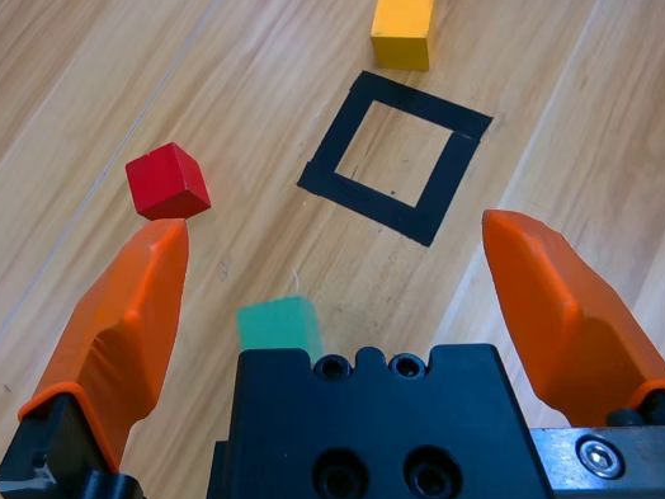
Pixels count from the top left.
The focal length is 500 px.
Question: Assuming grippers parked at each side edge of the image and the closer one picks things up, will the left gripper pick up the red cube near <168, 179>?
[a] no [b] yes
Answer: b

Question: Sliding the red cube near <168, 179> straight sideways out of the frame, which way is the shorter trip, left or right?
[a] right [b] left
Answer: b

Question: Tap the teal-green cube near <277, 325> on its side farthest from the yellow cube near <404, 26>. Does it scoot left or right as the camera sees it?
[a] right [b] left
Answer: a

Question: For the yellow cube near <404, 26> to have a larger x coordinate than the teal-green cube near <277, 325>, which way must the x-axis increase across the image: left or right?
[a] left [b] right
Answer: b

